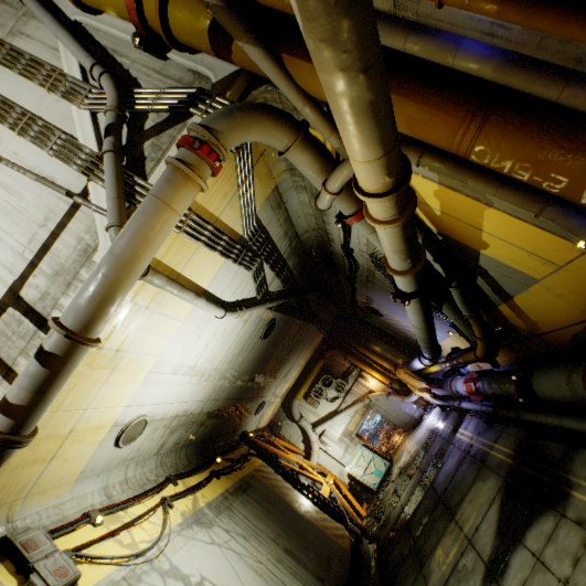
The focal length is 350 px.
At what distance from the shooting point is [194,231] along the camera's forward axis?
589 cm

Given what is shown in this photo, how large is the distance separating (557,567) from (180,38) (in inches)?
360

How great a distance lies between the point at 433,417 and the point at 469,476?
8.17m

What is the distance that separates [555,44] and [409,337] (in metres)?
13.5

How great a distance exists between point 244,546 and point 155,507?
8.69 ft

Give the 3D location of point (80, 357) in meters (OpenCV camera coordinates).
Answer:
(-2.75, 0.84, 4.50)

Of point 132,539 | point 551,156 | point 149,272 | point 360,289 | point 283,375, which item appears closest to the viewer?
point 551,156

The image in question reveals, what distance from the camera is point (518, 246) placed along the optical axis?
537 centimetres

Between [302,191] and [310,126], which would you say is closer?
[310,126]

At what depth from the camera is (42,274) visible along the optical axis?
535 cm

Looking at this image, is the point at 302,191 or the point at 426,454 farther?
the point at 426,454

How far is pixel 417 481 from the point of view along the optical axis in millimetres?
13015

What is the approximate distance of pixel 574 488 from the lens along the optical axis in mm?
5326

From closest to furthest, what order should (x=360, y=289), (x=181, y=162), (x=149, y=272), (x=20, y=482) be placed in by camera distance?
(x=181, y=162)
(x=149, y=272)
(x=20, y=482)
(x=360, y=289)

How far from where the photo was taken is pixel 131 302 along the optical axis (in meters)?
5.68

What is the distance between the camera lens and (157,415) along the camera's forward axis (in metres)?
8.41

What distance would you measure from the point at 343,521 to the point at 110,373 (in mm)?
12507

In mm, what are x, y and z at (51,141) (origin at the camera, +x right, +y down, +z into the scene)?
(-3933, -2443, 5839)

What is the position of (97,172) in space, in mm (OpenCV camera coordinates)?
(-2978, -1818, 5453)

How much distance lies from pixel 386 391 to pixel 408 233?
1754 cm

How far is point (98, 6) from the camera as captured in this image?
5.83 meters

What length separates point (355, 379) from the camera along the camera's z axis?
21.4 metres

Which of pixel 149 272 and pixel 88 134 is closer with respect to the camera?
pixel 149 272
